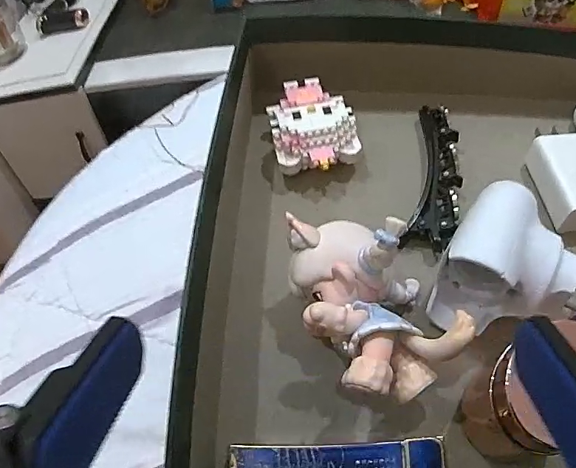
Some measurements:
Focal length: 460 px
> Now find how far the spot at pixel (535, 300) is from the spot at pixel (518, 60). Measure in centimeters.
Approximately 16 centimeters.
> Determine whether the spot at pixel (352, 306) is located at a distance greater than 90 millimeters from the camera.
Yep.
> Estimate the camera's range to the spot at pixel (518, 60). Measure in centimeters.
Approximately 24 centimeters.
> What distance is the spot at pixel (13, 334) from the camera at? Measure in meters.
Approximately 0.20 meters.
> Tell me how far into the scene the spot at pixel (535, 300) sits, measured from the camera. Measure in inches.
Approximately 6 inches.
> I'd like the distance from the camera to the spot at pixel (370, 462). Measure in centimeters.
Approximately 15 centimeters.
